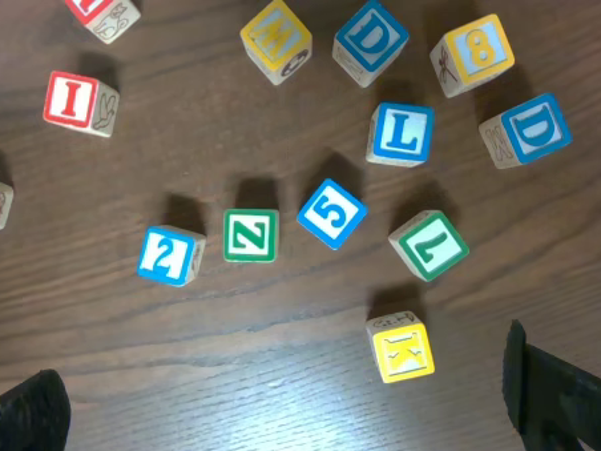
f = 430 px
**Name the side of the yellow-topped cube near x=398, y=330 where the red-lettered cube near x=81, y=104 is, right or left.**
left

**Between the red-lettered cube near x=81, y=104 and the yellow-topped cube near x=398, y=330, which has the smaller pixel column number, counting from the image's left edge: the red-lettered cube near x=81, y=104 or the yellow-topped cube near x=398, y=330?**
the red-lettered cube

